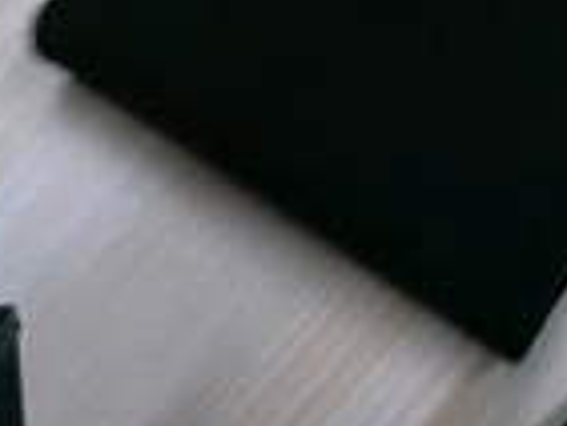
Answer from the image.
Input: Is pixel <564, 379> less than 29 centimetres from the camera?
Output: Yes
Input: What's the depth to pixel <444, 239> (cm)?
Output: 13.7 centimetres
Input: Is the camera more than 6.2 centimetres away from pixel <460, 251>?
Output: Yes
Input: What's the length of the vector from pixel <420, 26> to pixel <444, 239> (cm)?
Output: 3.6 centimetres
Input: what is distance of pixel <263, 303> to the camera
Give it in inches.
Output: 5.3 inches
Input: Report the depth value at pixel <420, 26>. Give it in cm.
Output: 14.8 centimetres
